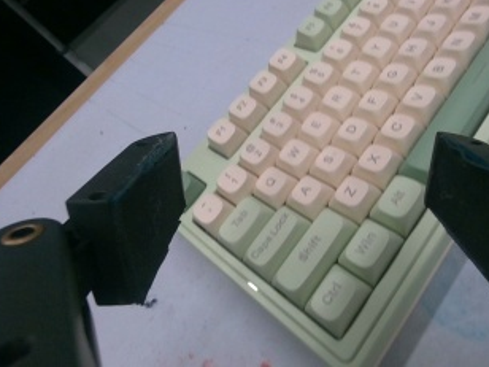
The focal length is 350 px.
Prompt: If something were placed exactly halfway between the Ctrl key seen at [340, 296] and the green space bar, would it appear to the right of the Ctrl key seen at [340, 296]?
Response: Yes.

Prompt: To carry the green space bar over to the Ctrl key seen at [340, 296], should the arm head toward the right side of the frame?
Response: No.

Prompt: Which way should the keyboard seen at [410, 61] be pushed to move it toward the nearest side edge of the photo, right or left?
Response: Right.

